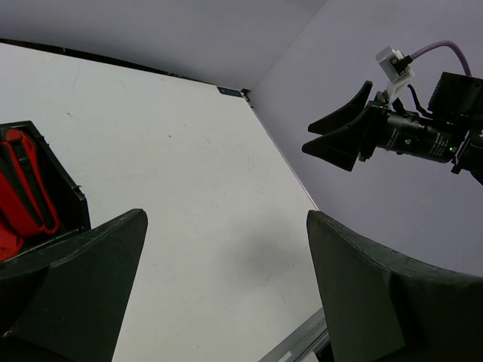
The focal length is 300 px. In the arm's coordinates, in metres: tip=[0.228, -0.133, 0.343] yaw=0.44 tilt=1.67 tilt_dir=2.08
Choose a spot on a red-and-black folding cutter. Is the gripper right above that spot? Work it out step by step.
Red-and-black folding cutter: pixel (27, 210)
Where the gripper would land: below the image
Offset right in the image ≈ -0.115 m
Offset up in the image ≈ 0.137 m
Image right, in the arm's axes = (cos(yaw), sin(yaw)) = (cos(0.44), sin(0.44)) = (0.905, 0.426)
Image up, in the arm's axes = (-sin(yaw), cos(yaw)) = (-0.426, 0.905)
Move = offset right × image right + offset up × image up = -0.115 × (0.905, 0.426) + 0.137 × (-0.426, 0.905) = (-0.162, 0.075) m
Target = tip + move = (0.228, -0.133) + (-0.162, 0.075) = (0.066, -0.058) m
Length of the move = √((-0.162)² + 0.075²) = 0.179 m
Lined up (within 0.02 m)? 0.179 ≥ 0.02, so no
